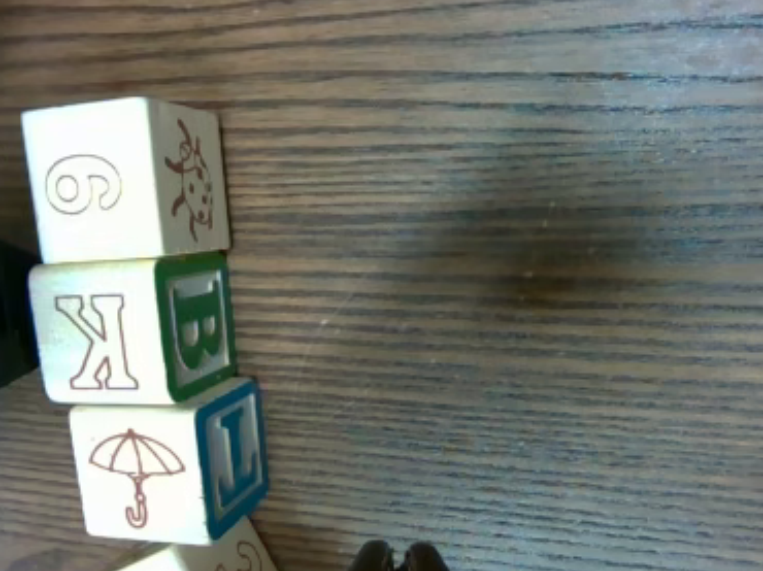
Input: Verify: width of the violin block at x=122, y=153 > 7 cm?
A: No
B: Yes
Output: A: No
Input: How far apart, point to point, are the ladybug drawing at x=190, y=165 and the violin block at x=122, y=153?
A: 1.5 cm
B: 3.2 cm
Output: A: 1.5 cm
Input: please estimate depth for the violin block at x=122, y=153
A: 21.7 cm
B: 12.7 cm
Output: B: 12.7 cm
